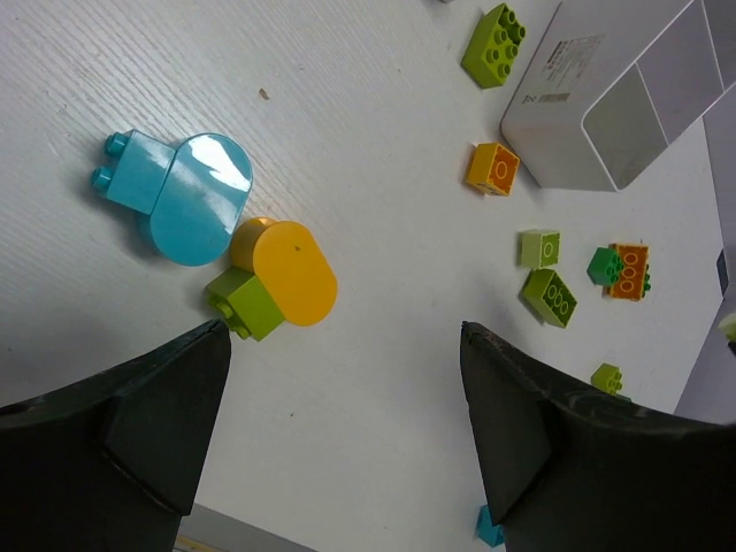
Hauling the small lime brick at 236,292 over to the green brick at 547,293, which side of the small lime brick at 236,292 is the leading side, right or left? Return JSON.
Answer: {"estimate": "right"}
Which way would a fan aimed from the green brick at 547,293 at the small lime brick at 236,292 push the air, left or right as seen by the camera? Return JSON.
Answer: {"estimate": "left"}
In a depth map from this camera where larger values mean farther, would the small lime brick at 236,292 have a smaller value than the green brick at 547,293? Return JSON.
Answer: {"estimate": "yes"}
